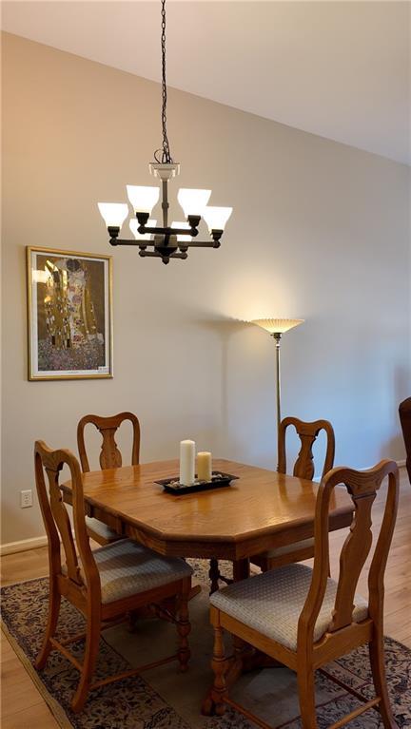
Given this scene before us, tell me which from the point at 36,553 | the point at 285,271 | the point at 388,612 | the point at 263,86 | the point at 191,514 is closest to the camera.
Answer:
the point at 191,514

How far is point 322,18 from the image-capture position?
10.4 feet

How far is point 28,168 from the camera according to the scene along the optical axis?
3369mm

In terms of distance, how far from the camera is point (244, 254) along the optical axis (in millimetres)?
4441

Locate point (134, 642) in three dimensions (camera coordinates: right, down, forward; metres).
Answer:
(-0.31, 1.22, 2.33)

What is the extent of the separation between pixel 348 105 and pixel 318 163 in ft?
2.18

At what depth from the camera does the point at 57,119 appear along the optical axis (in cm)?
348

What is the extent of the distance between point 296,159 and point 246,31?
1.61 meters

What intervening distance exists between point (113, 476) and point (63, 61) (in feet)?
9.03

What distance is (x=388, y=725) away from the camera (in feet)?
5.74

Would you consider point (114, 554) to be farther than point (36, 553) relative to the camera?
No

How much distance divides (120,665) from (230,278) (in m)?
2.97

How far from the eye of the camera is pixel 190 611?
2.60m

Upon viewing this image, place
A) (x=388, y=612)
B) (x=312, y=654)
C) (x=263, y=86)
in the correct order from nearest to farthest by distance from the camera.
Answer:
(x=312, y=654) → (x=388, y=612) → (x=263, y=86)

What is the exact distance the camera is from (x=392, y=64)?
3.72m

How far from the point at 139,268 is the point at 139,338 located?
1.67 ft

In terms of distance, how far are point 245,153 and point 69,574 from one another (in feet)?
11.9

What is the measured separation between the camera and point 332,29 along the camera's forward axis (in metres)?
3.29

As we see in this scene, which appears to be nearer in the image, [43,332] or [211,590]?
[211,590]

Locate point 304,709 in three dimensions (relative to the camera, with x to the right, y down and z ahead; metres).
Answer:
(0.28, 0.99, 1.52)

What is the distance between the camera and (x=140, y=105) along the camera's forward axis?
383cm

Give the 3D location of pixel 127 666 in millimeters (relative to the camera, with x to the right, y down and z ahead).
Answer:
(-311, 1215, 2139)

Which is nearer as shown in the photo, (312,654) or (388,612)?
(312,654)
